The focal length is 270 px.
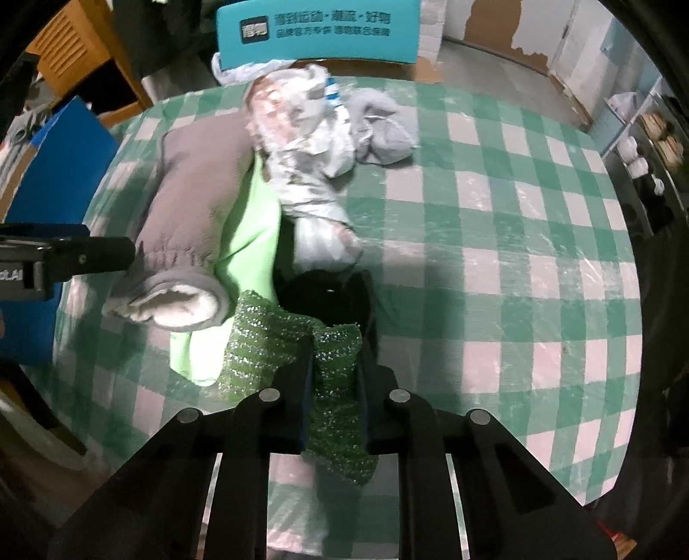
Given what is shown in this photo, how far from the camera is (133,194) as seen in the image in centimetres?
20.3

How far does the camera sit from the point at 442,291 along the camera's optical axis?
0.562 ft

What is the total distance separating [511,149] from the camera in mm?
191

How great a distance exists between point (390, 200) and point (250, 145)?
0.115 m

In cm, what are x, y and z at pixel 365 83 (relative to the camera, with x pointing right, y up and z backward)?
(3.1, 19.1, -20.8)

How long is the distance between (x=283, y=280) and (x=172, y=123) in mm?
241

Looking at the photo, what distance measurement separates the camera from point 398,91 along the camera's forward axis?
205 millimetres

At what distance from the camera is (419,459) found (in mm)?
51

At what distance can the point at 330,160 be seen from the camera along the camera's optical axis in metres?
0.159

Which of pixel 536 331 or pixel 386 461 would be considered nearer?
pixel 386 461

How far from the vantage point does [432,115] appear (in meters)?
0.203

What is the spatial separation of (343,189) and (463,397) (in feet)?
0.569

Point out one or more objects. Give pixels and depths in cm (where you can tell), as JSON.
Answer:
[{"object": "glittery green scouring cloth", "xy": [301, 344]}, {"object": "teal printed box", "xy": [318, 30]}, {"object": "grey-blue cloth", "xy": [383, 129], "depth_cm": 16.7}, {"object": "light green cloth", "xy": [254, 224], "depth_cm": 15.8}, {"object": "roll", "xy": [189, 202], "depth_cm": 14.4}]

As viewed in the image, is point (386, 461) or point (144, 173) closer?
point (386, 461)

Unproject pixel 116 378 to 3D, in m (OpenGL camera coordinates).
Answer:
(-0.180, -0.083, -0.154)

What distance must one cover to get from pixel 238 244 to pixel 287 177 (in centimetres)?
5.3

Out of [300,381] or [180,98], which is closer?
[300,381]

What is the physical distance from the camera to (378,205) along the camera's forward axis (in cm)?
19.4
